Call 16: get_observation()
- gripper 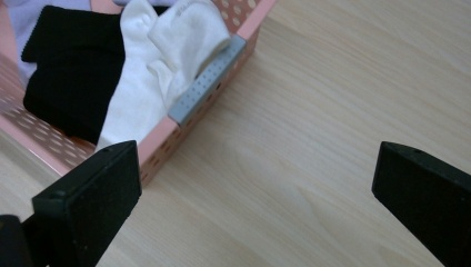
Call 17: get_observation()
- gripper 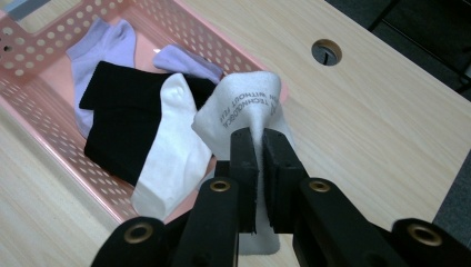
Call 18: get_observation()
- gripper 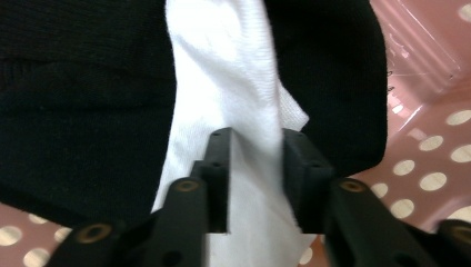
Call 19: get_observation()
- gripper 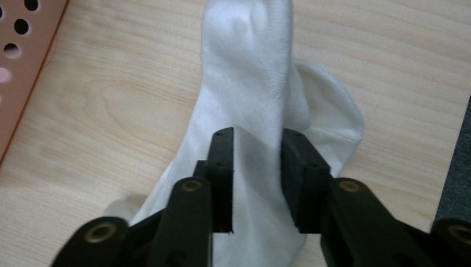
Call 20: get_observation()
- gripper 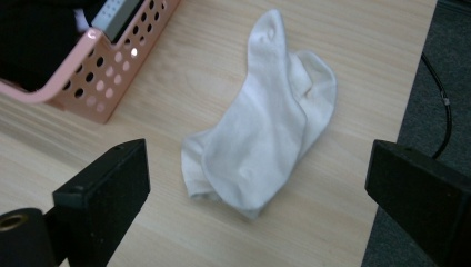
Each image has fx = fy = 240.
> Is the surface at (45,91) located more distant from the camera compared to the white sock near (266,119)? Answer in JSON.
{"result": false}
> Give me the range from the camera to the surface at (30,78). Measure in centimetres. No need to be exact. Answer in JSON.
{"result_cm": 23}
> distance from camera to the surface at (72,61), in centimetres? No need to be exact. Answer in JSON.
{"result_cm": 16}
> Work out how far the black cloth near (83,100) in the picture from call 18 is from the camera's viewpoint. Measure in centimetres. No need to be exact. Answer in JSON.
{"result_cm": 10}
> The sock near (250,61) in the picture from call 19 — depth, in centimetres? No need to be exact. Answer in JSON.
{"result_cm": 9}
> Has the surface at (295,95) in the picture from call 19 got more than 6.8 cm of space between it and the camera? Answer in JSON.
{"result": true}
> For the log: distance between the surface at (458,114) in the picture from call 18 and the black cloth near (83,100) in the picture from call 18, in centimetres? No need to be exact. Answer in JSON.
{"result_cm": 16}
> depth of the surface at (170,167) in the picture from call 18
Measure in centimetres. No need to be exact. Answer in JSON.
{"result_cm": 10}
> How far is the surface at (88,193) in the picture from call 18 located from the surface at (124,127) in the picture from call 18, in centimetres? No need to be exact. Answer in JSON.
{"result_cm": 3}
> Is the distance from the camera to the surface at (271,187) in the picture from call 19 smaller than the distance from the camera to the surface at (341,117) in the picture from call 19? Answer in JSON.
{"result": true}
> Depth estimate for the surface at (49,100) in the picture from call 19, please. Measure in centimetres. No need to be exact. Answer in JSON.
{"result_cm": 16}
